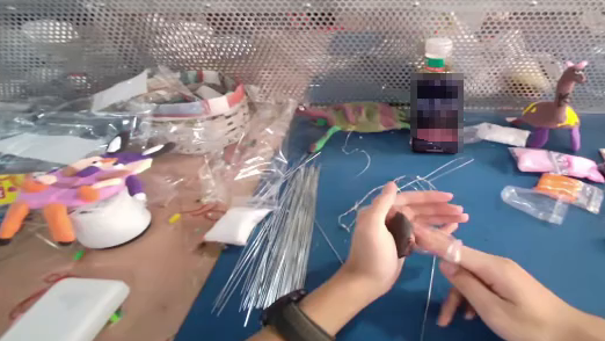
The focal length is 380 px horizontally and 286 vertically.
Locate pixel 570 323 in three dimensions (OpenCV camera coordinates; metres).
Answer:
(0.206, 0.157, 0.277)

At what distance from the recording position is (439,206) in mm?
365

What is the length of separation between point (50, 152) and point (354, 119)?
0.41 m

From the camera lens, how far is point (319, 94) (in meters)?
0.74

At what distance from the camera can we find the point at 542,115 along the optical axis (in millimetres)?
506

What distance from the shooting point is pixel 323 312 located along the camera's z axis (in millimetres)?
334

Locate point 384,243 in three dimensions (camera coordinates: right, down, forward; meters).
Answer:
(0.072, 0.082, 0.331)

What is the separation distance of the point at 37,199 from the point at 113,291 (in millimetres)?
147

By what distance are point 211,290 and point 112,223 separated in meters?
0.15

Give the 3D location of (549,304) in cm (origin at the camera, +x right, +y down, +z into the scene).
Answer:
(19.8, 14.3, 28.9)

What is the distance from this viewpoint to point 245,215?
494 mm

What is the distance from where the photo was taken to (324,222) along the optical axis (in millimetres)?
490

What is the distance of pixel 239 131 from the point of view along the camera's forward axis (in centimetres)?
67.5

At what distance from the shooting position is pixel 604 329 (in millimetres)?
272

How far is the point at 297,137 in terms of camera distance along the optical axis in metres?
0.66

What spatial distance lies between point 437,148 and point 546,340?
1.206 ft

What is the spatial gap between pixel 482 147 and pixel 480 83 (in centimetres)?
23.3

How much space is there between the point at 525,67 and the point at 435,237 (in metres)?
0.59
